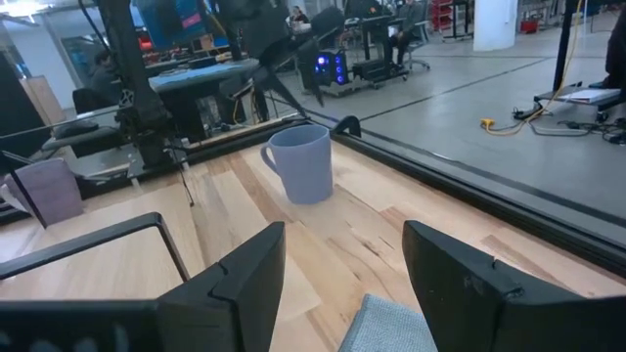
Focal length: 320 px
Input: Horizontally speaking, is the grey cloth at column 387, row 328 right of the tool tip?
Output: Yes.
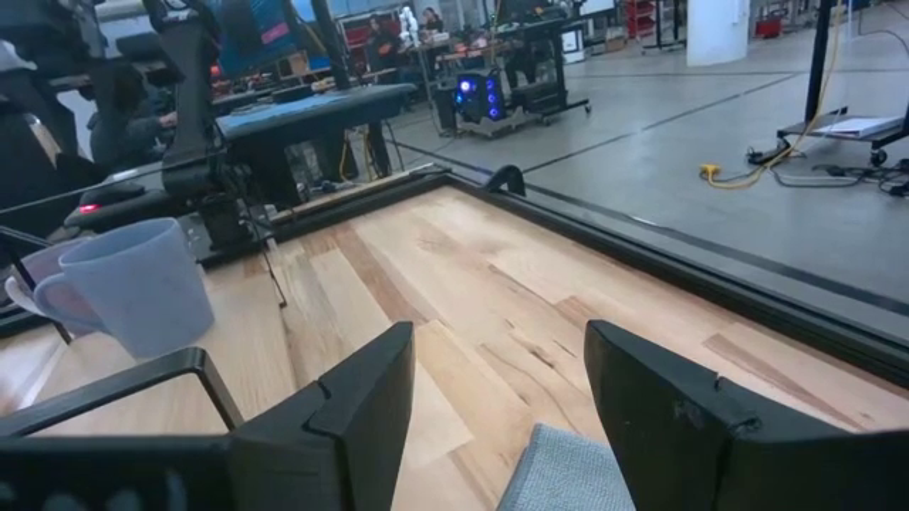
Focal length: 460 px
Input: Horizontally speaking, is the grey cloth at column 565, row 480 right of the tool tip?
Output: Yes.
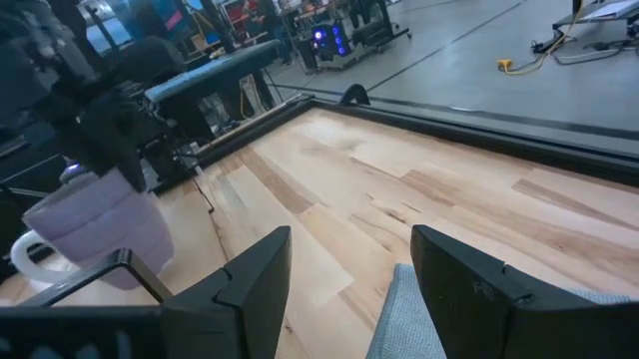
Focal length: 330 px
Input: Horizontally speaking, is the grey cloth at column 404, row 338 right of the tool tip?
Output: Yes.
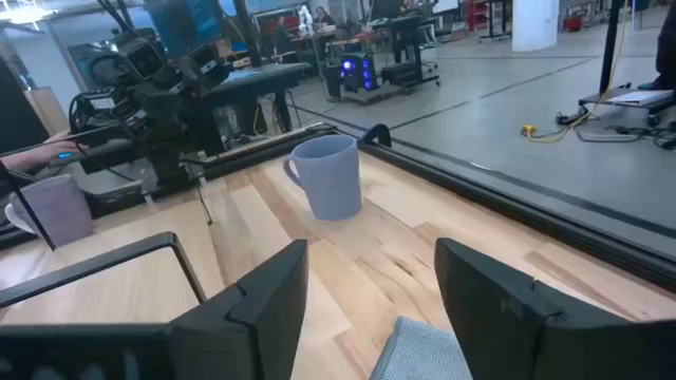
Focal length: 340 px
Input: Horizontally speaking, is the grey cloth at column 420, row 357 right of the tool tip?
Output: Yes.
